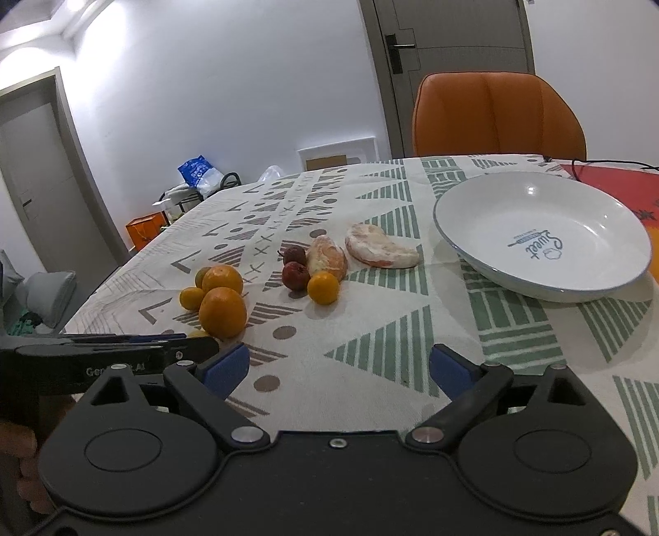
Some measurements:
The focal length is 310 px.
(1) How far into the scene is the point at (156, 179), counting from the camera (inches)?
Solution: 81.6 in.
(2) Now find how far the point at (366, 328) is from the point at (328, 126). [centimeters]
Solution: 168.6 cm.
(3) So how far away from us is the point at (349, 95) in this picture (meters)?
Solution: 1.514 m.
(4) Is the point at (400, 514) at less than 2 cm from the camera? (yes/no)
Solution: No.
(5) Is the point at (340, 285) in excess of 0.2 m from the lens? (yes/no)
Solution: Yes.
